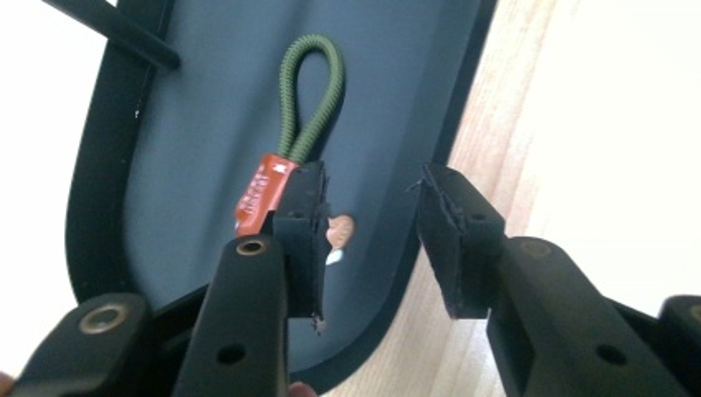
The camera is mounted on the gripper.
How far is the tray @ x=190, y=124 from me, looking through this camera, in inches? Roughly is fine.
That's 7 inches.
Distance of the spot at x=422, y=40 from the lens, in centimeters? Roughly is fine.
It's 18 centimeters away.
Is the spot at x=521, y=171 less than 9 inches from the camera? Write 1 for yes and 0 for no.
1
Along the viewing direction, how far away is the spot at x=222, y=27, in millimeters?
Roughly 179 millimeters.
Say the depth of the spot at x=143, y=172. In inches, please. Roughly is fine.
I'd say 7 inches.
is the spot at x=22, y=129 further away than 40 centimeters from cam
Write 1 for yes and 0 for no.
0
